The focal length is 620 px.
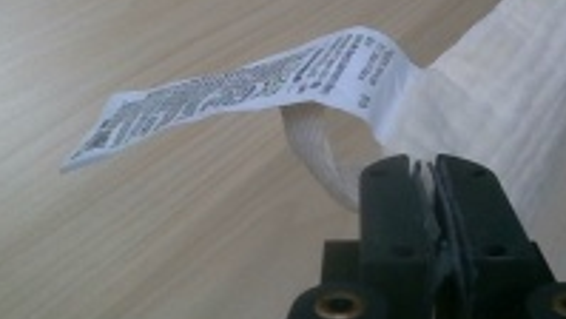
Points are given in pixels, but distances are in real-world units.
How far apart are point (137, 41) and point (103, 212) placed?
4.54 inches

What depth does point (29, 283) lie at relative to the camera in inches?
9.29

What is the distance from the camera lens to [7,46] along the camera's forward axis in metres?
0.332

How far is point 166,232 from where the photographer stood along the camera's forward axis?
252 millimetres

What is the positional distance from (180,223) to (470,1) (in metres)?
0.238

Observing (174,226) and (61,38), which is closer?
(174,226)

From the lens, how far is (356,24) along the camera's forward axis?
0.357 m

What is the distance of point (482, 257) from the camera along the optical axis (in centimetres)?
7.2

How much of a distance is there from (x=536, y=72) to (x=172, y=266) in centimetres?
15.3

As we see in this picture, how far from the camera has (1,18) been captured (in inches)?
13.73

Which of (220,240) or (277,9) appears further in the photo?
(277,9)

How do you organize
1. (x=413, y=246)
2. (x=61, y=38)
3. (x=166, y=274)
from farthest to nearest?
(x=61, y=38), (x=166, y=274), (x=413, y=246)

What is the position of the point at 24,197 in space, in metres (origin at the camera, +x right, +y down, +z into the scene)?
(-0.103, 0.016, 0.263)

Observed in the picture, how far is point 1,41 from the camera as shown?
1.101ft

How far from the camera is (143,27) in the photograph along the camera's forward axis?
1.141 ft

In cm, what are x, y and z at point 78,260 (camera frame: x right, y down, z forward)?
(-7.6, 3.8, 24.2)

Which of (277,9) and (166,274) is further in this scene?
(277,9)

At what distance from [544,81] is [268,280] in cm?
13.1

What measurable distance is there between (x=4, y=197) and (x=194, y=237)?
0.080 meters

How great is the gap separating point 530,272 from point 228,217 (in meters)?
0.193

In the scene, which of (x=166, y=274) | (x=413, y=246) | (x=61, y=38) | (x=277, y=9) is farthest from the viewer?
(x=277, y=9)

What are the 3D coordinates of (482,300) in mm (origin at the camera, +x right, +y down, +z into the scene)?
(24, 17, 71)

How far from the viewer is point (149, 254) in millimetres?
245
